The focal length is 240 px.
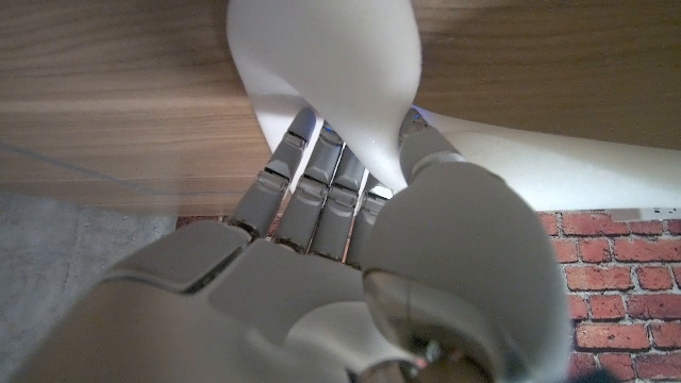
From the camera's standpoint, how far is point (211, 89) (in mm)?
162

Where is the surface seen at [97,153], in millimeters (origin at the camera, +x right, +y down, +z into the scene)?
(-269, -46, 257)

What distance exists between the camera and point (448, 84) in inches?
6.36

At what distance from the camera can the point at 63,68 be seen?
141mm

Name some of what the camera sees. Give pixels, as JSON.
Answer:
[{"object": "foam", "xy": [331, 73]}]

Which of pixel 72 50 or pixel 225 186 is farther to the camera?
pixel 225 186

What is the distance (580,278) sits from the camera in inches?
25.53

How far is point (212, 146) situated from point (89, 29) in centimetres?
13.1

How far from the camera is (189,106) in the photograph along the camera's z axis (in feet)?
0.59

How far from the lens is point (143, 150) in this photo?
0.25m

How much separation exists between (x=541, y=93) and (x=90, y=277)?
2.719ft

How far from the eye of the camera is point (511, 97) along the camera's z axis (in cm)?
17.5

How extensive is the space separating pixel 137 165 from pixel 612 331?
1.08 m

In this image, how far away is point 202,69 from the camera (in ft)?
0.47

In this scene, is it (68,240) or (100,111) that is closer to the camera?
(100,111)

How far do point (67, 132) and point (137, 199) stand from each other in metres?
0.30

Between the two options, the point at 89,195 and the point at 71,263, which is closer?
the point at 89,195

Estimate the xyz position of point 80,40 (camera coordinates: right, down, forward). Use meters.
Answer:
(-0.138, -0.076, 0.123)
